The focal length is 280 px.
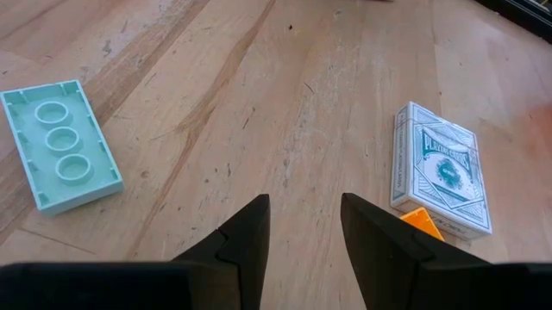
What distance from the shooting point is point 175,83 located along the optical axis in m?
0.179

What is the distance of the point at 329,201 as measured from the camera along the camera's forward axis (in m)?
0.174

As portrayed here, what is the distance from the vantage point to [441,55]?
0.326 meters

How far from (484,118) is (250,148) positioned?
10.25 inches

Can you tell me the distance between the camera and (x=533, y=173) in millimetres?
266

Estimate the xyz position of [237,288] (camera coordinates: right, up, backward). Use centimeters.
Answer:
(-0.8, -2.8, -5.8)

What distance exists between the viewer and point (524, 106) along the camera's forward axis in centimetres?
33.2

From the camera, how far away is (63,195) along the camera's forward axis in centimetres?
11.7

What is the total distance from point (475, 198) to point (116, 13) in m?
0.280

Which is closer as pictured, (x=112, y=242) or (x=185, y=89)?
(x=112, y=242)

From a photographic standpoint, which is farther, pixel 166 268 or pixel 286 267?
pixel 286 267

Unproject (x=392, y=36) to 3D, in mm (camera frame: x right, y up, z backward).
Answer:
(129, 134, -309)

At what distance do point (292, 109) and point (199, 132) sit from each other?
0.230 feet

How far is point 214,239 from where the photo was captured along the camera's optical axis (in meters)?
0.068

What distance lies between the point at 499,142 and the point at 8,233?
371 mm

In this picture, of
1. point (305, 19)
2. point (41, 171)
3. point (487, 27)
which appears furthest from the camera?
point (487, 27)

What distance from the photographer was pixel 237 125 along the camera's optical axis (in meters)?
0.179
